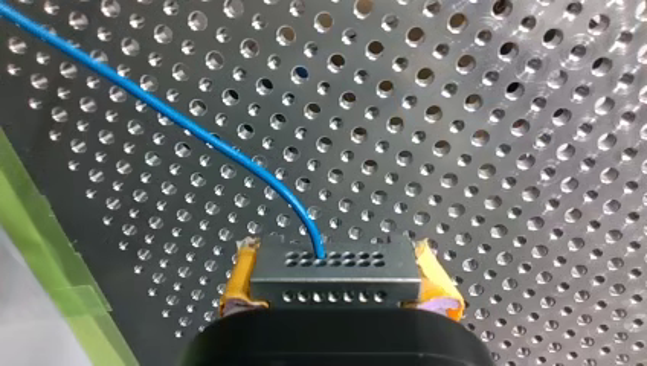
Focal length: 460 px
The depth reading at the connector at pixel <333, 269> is 4.4 in.
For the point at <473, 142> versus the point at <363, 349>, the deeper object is the point at <473, 142>.
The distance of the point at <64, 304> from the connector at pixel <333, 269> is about 11.9 in.
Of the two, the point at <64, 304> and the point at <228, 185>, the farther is the point at <64, 304>.
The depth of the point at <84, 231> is 11.9 in.
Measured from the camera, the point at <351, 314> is 3.4 in away.
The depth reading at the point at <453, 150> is 9.8 in.
